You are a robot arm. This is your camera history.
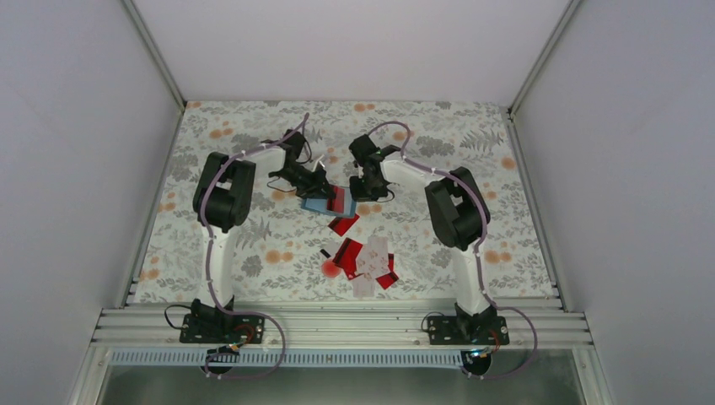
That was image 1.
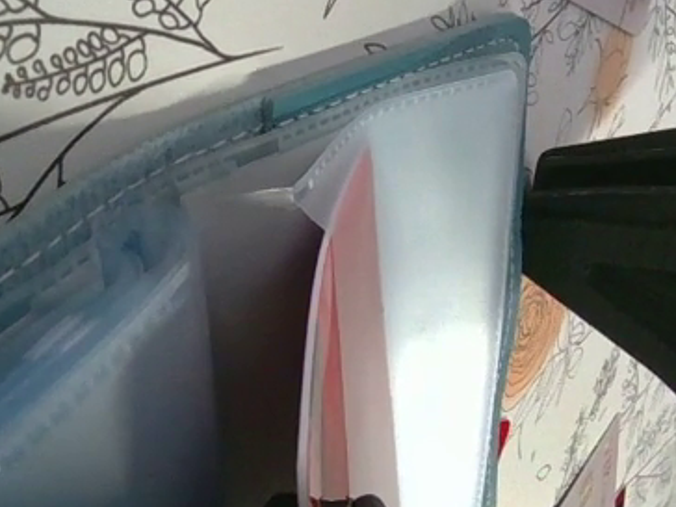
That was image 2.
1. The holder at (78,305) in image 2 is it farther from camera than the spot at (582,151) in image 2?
Nope.
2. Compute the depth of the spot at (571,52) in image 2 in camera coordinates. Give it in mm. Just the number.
152
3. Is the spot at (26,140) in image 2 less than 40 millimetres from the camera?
Nope.
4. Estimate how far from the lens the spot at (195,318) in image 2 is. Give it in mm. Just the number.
81
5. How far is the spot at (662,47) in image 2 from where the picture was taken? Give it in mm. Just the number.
193
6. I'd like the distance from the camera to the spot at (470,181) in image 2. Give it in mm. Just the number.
127
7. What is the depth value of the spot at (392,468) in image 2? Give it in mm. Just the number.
134
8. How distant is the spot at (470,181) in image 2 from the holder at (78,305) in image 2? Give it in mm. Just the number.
72
